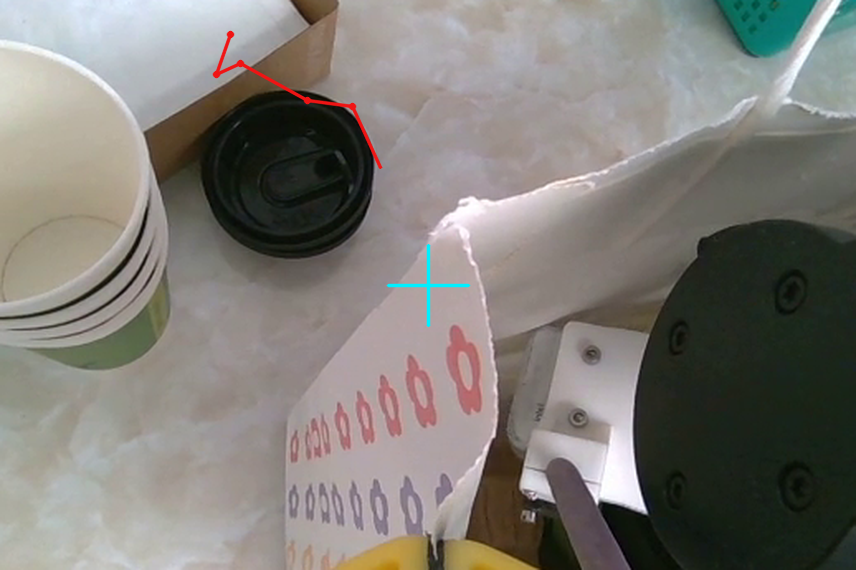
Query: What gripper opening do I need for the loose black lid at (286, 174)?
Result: ~0.090 m
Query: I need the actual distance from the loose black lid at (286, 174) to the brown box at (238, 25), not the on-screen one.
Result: ~0.089 m
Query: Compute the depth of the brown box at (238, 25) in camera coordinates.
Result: ~0.361 m
